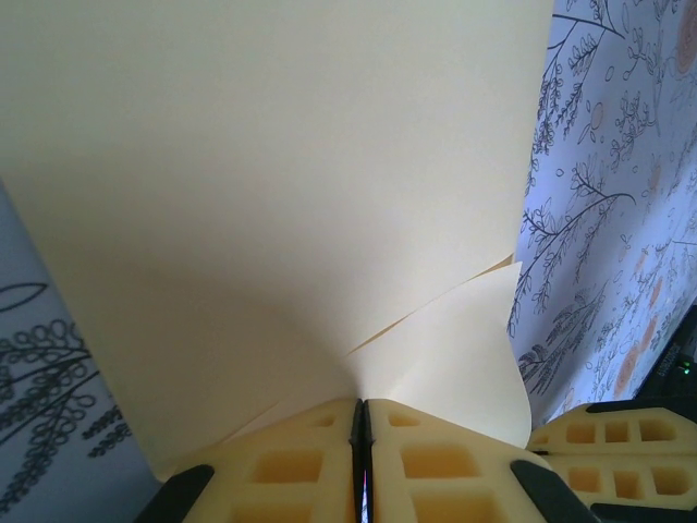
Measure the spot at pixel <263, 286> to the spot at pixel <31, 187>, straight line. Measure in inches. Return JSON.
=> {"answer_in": 1.3}
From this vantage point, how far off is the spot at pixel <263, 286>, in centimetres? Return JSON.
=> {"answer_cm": 6.9}
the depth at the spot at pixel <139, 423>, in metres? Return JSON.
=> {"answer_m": 0.061}
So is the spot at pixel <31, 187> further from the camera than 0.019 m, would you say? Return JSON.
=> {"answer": true}
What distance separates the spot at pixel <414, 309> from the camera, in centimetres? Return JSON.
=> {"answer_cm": 9.9}
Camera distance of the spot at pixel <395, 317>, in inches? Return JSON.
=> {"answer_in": 3.8}
